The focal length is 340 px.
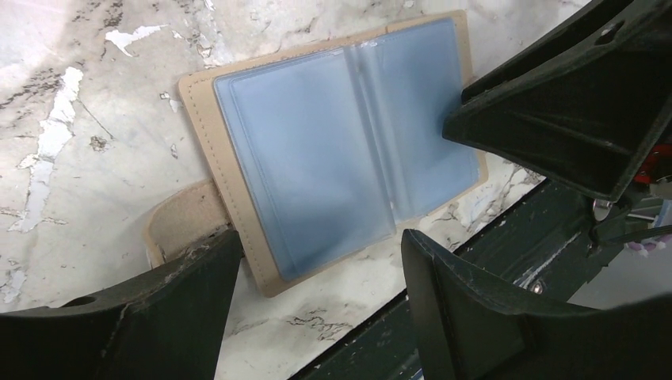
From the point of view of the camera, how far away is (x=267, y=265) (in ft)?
0.528

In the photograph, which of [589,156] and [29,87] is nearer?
[29,87]

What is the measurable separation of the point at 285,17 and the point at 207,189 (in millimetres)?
82

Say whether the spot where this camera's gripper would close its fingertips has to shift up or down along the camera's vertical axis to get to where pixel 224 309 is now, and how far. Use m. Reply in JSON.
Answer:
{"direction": "down", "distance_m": 0.023}

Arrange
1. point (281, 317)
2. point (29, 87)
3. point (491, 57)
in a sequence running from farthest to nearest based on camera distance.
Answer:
1. point (491, 57)
2. point (281, 317)
3. point (29, 87)

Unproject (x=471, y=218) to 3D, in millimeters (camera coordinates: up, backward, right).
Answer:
(-16, -231, 89)

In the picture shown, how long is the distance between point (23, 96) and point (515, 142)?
0.194 meters

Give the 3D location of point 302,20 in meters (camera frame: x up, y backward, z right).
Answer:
(0.077, -0.152, -0.016)

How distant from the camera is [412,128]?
18.4 cm

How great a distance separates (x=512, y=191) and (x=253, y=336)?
0.198m

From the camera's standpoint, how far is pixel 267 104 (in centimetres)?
14.9

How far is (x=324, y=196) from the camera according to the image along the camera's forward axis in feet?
0.548

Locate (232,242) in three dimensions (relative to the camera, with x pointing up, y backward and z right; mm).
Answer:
(-19, -131, -41)

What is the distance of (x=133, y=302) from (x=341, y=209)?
0.364 ft

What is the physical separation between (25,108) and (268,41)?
0.089 metres

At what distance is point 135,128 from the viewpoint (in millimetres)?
130

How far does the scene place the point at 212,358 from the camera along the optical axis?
0.367 feet

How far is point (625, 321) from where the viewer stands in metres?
0.040

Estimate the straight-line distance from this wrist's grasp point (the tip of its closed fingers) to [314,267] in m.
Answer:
0.030

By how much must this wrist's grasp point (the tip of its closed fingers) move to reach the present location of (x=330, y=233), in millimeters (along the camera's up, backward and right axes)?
(-1, -24, 3)

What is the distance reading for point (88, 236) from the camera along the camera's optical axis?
0.129m

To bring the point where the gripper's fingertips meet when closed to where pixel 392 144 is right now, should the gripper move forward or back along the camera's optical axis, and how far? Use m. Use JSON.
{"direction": "forward", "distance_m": 0.031}

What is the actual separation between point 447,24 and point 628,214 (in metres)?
0.279

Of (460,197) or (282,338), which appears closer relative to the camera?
(282,338)

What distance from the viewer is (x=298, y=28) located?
0.151 metres

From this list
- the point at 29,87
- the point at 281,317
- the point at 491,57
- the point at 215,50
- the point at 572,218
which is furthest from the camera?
the point at 572,218

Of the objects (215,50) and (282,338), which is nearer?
(215,50)
